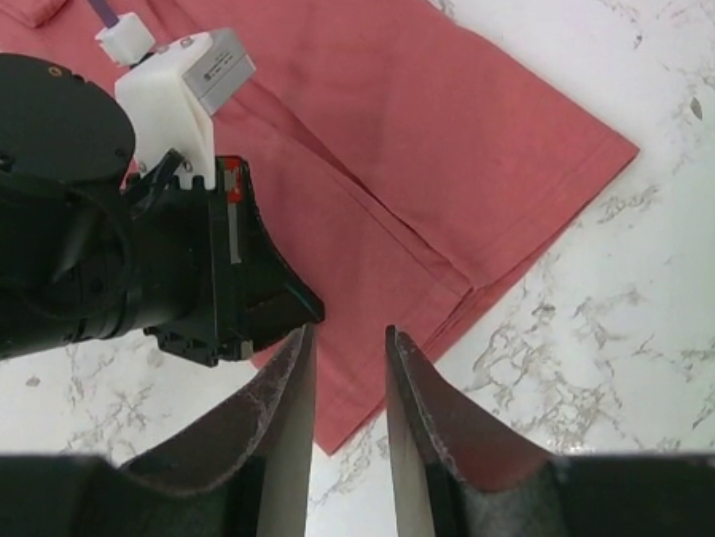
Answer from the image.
distance from camera to point x=276, y=501 (m) = 0.089
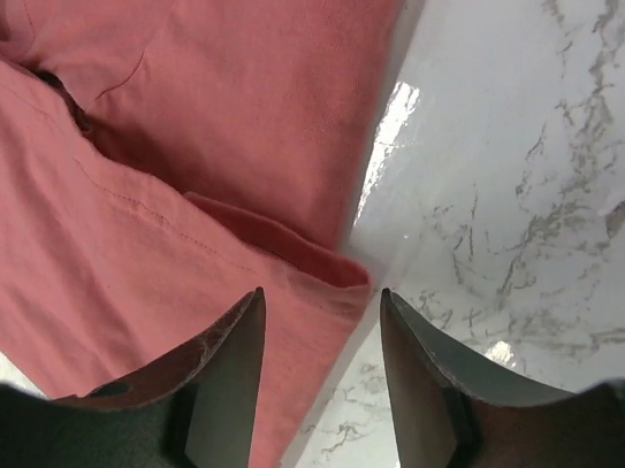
distance from camera to point x=484, y=345 (m) = 0.153
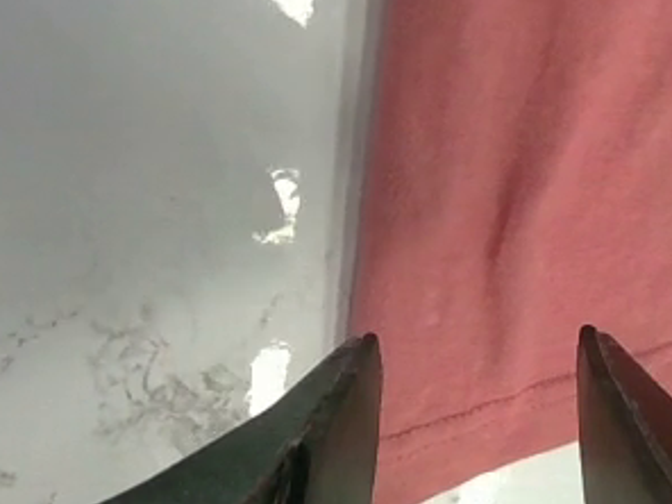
distance from camera to point x=23, y=132 (m) = 0.141
